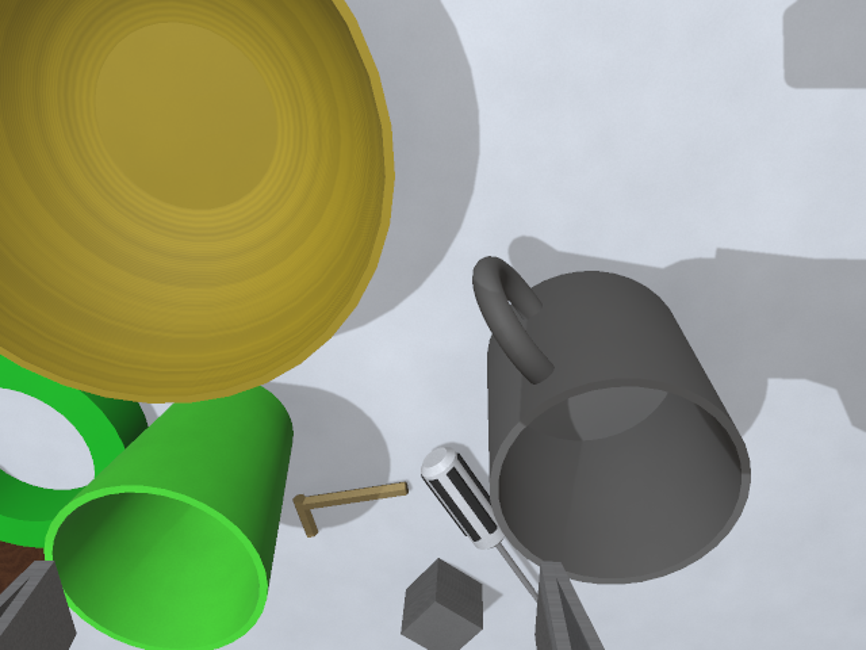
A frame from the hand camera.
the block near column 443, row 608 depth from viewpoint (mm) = 357
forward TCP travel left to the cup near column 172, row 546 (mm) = 166
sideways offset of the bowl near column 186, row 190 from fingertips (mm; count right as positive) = -83
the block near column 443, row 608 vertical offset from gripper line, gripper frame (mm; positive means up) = -199
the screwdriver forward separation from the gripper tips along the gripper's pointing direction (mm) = 192
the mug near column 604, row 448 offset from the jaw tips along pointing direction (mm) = 196
